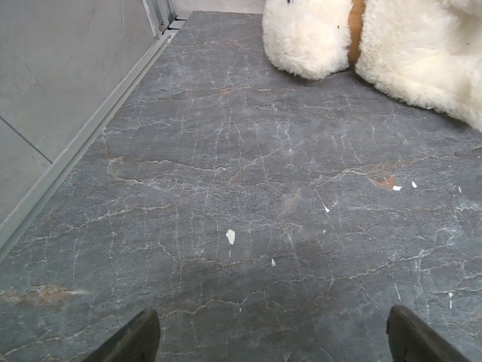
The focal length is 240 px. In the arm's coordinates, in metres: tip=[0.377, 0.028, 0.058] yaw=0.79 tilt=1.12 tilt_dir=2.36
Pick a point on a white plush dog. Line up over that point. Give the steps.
White plush dog: pixel (410, 55)
Going straight down, the gripper lands at: (274, 340)
Error right in the image ≈ 0.115 m
Error up in the image ≈ 0.185 m
Image right, in the arm's axes = (cos(yaw), sin(yaw)) = (cos(0.79), sin(0.79)) = (0.704, 0.710)
Image up, in the arm's axes = (-sin(yaw), cos(yaw)) = (-0.710, 0.704)
Move = error right × image right + error up × image up = 0.115 × (0.704, 0.710) + 0.185 × (-0.710, 0.704) = (-0.050, 0.212) m
Goal = tip + move = (0.377, 0.028) + (-0.050, 0.212) = (0.327, 0.240) m
Length of the move = √((-0.050)² + 0.212²) = 0.218 m
Already lined up (within 0.02 m)? 0.218 ≥ 0.02, so no
